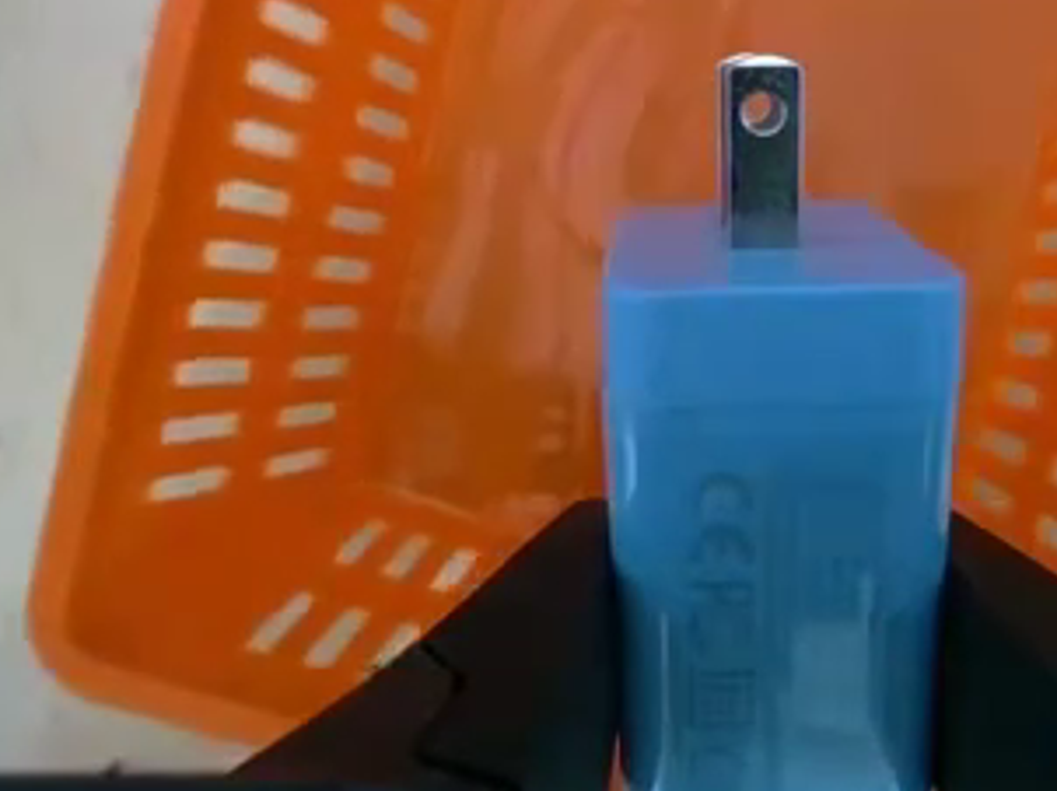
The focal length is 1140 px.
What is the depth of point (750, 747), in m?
0.09
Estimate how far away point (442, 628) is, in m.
0.08
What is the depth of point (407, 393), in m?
0.17
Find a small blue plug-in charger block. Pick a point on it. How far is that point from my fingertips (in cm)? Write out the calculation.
Where the fingertips would meet: pixel (759, 556), depth ≈ 11.0 cm
Small blue plug-in charger block: pixel (778, 306), depth ≈ 8.2 cm
Ahead = object depth − fingertip depth = 8.2 − 11.0 = -2.8 cm
Right of the fingertips ≈ -0.1 cm
Down from the fingertips ≈ -2.3 cm
Straight-line distance = √(ahead² + right² + down²) = √((-2.8)² + (-0.1)² + (-2.3)²) = 3.6 cm
